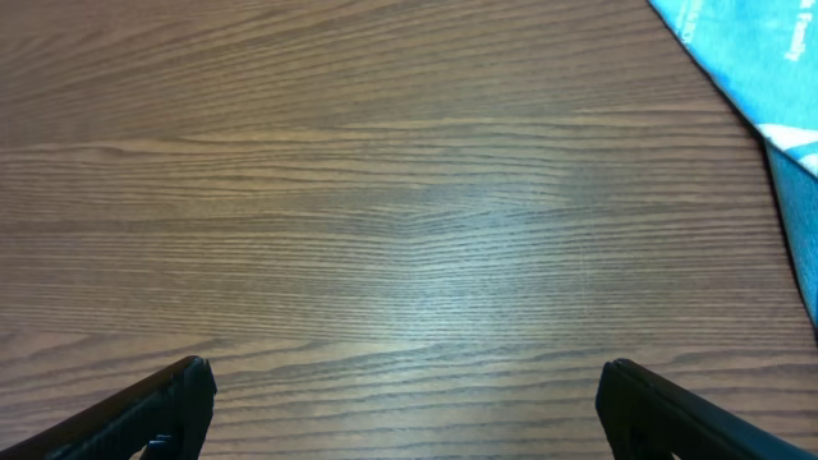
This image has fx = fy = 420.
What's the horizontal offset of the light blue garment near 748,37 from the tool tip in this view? 227 mm to the right
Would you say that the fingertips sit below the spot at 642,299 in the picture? yes
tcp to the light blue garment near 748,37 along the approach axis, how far 231 mm
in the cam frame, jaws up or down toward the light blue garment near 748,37 up
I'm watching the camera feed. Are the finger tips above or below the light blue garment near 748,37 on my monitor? below
